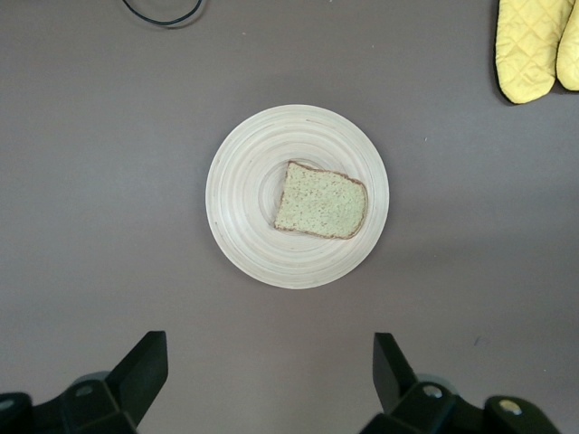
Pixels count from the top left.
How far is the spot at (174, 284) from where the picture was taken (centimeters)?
Around 63.0cm
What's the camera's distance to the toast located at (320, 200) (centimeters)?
Around 58.6cm
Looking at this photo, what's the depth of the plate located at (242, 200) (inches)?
Around 23.8in
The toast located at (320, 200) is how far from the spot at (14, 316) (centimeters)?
Around 59.4cm
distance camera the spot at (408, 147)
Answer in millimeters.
Around 608mm
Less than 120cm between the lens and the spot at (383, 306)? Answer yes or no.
Yes
